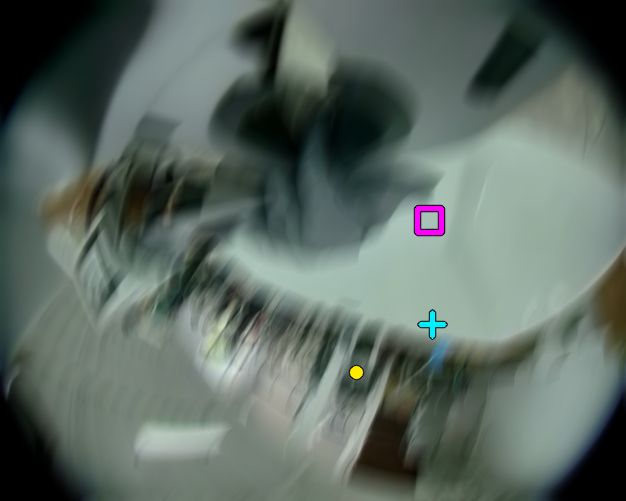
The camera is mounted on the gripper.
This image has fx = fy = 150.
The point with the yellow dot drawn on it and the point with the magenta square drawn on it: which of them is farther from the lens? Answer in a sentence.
In terms of distance to the camera, between the point with the yellow dot drawn on it and the point with the magenta square drawn on it the larger belongs to the point with the yellow dot drawn on it.

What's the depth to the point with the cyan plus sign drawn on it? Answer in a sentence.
The camera is separated from the point with the cyan plus sign drawn on it by 46.2 centimeters.

